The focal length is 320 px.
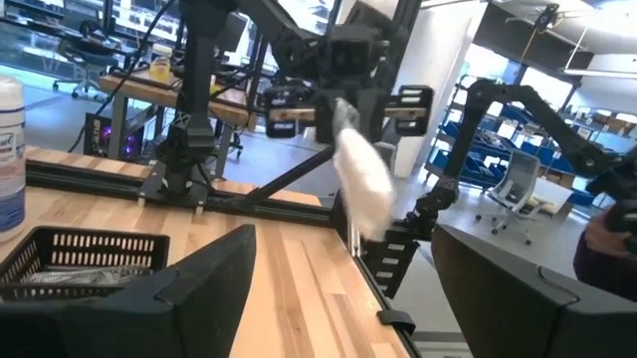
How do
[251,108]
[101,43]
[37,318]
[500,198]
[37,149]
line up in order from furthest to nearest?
[500,198] → [101,43] → [251,108] → [37,149] → [37,318]

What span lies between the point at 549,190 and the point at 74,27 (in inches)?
215.51

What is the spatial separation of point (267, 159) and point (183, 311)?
3.744m

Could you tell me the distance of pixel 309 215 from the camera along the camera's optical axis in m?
0.775

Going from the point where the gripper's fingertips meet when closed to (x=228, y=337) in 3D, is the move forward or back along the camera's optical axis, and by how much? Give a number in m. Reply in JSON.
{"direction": "back", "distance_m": 0.028}

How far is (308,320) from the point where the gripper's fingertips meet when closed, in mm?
404

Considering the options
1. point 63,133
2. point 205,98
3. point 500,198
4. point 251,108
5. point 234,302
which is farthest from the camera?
point 500,198

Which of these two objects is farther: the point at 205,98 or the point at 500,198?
the point at 500,198

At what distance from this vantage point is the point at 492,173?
4623mm

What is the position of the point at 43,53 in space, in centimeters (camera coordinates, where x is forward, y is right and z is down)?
(337.7, -293.3, -136.6)

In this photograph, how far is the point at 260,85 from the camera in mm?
2298

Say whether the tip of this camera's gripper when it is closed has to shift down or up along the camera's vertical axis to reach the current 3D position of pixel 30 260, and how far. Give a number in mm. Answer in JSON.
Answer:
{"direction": "down", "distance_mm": 73}

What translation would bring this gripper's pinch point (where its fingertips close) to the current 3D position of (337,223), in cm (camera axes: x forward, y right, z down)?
(66.0, 3.1, 7.9)

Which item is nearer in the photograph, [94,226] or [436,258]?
[436,258]

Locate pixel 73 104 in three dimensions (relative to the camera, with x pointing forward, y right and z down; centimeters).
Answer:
(358.1, -277.7, -86.8)

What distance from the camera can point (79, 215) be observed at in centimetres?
54.5

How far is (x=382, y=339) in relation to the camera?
1.562 ft

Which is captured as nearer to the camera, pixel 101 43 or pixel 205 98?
pixel 205 98

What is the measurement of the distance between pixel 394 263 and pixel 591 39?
223.94 inches

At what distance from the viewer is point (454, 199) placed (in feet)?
2.672

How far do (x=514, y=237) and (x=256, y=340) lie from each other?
3.965 meters

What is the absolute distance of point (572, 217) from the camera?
460.2cm

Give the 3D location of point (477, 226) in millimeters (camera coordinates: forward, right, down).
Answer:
(3717, 1814, 510)

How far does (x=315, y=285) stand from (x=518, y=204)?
380.5 cm

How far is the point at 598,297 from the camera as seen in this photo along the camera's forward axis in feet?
0.198

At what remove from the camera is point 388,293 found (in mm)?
884

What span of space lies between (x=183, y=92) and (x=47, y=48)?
13.227 ft
